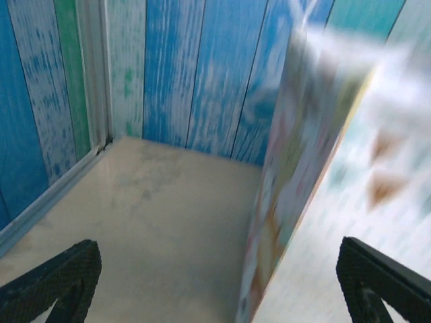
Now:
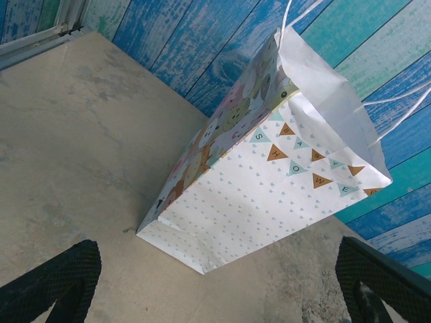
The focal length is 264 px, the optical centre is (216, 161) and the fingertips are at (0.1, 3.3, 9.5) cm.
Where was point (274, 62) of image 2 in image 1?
[307, 66]
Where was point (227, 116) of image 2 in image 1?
[280, 161]
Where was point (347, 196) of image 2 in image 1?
out of view
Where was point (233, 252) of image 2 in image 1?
out of view
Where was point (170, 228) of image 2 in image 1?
out of view
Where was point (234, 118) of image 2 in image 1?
[290, 160]
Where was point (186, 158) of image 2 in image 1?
[255, 231]
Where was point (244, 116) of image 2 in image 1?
[302, 152]
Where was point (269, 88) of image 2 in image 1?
[319, 99]
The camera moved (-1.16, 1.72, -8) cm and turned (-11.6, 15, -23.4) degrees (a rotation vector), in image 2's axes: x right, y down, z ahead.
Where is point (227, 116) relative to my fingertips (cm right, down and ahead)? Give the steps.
Same point in image 1: (280, 161)
Lens distortion: small
Corrected for the turn = (280, 161) rotated by (11.6, -15, 23.4) degrees = (217, 120)
Parallax in x = 217 - 227 = -10 px
Pixels from centre = 217 - 216 = 1 px
Depth = (focal length × move right - pixels from centre × move ahead) / parallax = (264 × (-1.16) - 1 × (-8)) / (-10) = (-306.24 - (-8)) / (-10) = -298.24 / (-10) = 29.8 cm
Right of the camera = (x - centre x) × depth / focal length = (227 - 216) × 29.8 / 264 = 1.2 cm
Down from the camera = (y - centre y) × depth / focal length = (116 - 161) × 29.8 / 264 = -5.1 cm
From the fingertips = (right, down, depth) - fingertips = (1.2, -5.1, 29.8) - (0.1, 3.3, 9.5) = (1.1, -8.4, 20.3) cm
Would closing now pinch that exact spot? no
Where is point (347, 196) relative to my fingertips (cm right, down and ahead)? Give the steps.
Same point in image 1: out of view, so can't triangulate
Estimated depth ≈ 22.4 cm
Right of the camera = (x - centre x) × depth / focal length = (347 - 216) × 22.4 / 264 = 11.1 cm
Down from the camera = (y - centre y) × depth / focal length = (196 - 161) × 22.4 / 264 = 3.0 cm
From the fingertips = (right, down, depth) - fingertips = (11.1, 3.0, 22.4) - (0.1, 3.3, 9.5) = (11.0, -0.3, 12.9) cm
Would closing now pinch that exact spot? no
